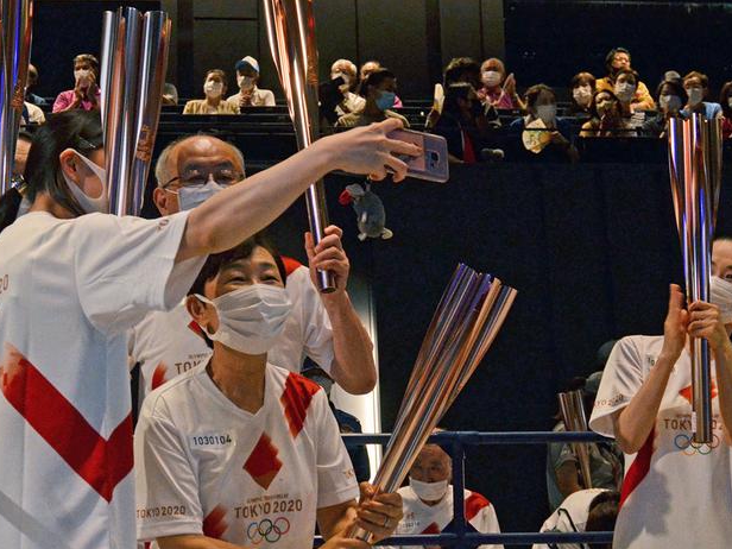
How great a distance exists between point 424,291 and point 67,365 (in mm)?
8986

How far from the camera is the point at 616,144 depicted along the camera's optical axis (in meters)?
11.9

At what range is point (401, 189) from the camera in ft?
37.2

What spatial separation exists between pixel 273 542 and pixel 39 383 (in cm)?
106

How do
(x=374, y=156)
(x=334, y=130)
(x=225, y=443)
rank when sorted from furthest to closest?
1. (x=334, y=130)
2. (x=225, y=443)
3. (x=374, y=156)

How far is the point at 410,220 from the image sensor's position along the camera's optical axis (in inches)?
445

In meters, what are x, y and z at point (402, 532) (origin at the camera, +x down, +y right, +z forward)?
(1.31, 0.18, 6.78)

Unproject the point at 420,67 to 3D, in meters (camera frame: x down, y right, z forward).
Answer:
(-2.64, 0.69, 17.12)

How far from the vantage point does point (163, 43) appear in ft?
12.0

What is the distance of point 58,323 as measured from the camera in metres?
2.32

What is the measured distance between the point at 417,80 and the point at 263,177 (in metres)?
15.1

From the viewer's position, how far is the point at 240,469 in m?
3.19

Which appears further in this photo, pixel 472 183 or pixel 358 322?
pixel 472 183

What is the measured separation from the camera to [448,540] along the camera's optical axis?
483 centimetres

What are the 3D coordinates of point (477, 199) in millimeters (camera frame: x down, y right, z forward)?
(-638, 938, 11389)

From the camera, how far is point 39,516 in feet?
7.34

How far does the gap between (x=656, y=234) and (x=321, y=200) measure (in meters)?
8.62

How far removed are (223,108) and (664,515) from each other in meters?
8.59

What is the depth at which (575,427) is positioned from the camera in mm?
7686

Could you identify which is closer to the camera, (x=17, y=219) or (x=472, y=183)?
(x=17, y=219)

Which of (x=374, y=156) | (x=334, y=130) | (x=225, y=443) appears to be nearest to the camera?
(x=374, y=156)

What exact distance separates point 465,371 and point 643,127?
30.4 ft

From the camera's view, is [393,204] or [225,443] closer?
[225,443]
